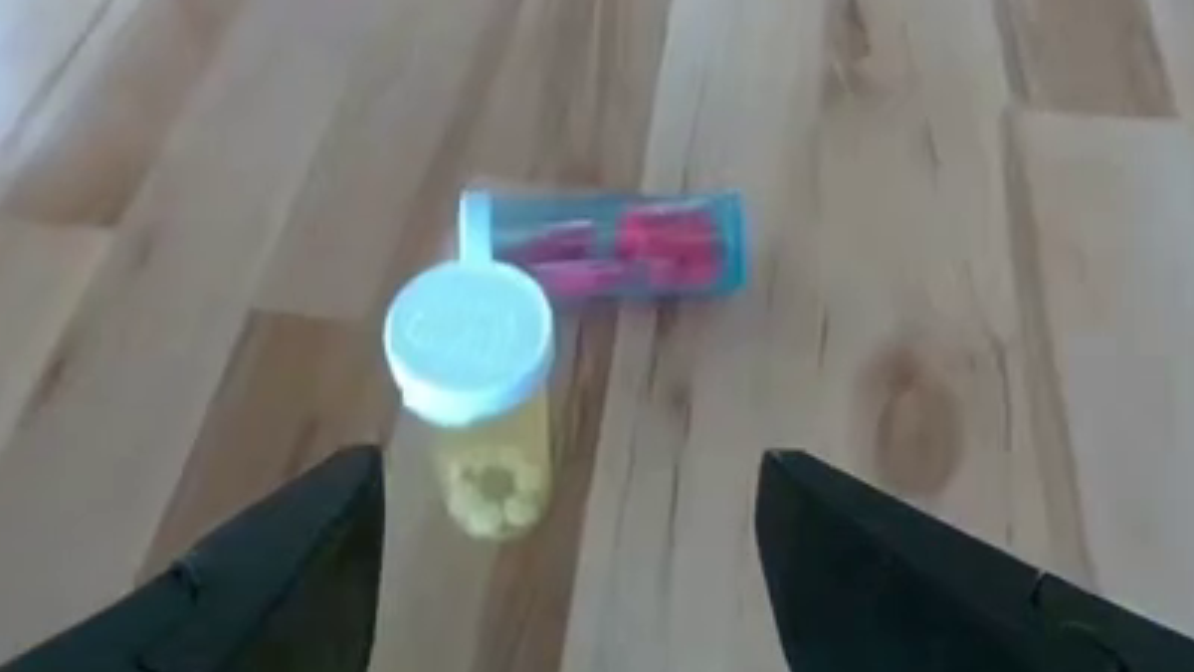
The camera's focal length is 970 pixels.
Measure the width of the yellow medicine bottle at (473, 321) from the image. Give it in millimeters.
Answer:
23
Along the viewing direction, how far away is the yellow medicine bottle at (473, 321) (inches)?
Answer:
6.0
